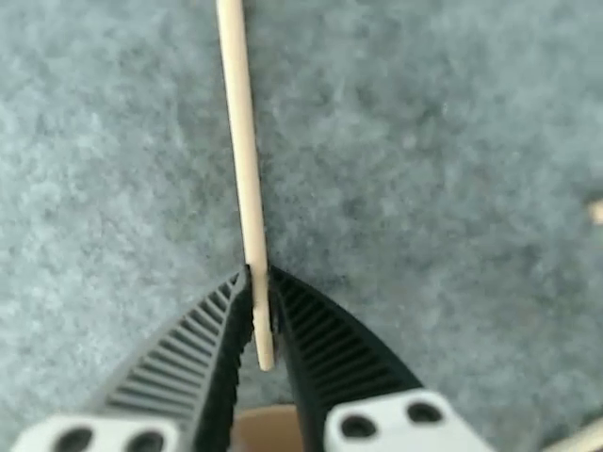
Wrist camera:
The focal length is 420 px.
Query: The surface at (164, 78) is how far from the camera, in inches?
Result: 4.2
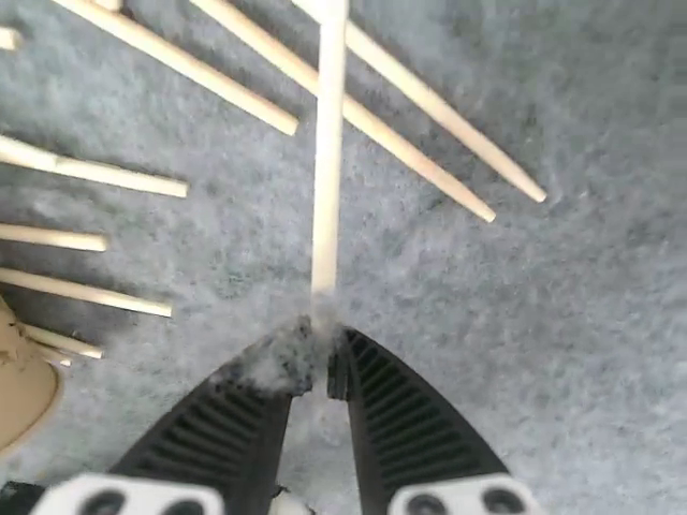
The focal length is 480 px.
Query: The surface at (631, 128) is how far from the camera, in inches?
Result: 6.0
